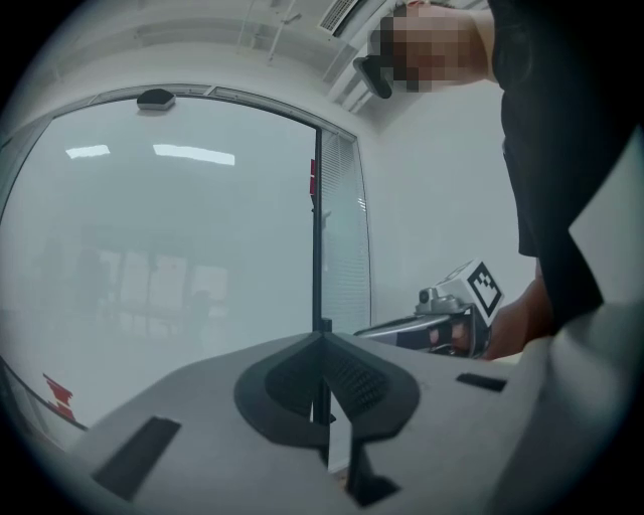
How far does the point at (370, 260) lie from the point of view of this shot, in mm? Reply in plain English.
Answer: The point at (370, 260) lies at roughly 819 millimetres from the camera.
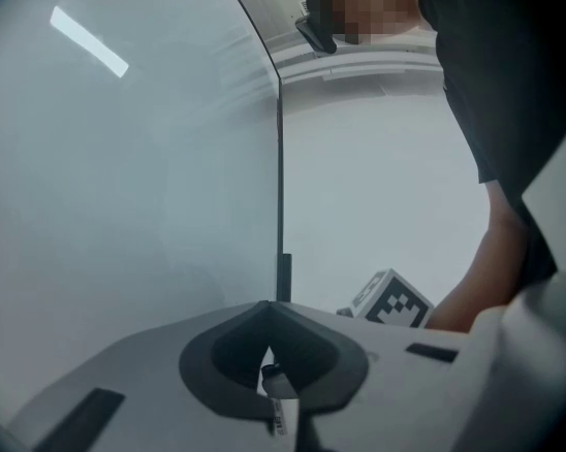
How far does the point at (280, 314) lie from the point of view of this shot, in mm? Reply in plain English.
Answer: The point at (280, 314) lies at roughly 94 millimetres from the camera.
